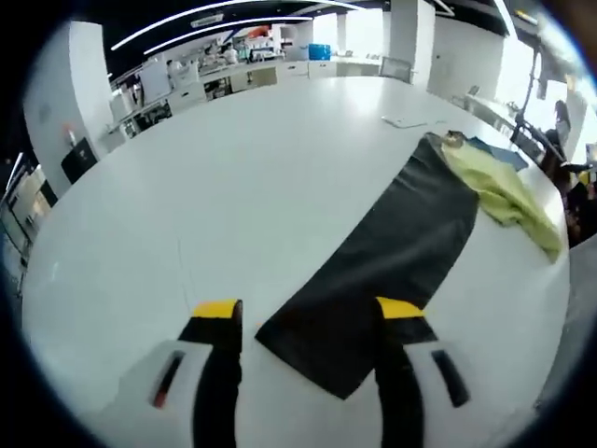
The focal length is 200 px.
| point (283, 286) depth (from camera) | 16 cm. |
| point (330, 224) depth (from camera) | 20 cm. |
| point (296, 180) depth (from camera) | 25 cm. |
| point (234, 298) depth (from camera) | 16 cm. |
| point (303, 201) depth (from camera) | 23 cm. |
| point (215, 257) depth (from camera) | 19 cm. |
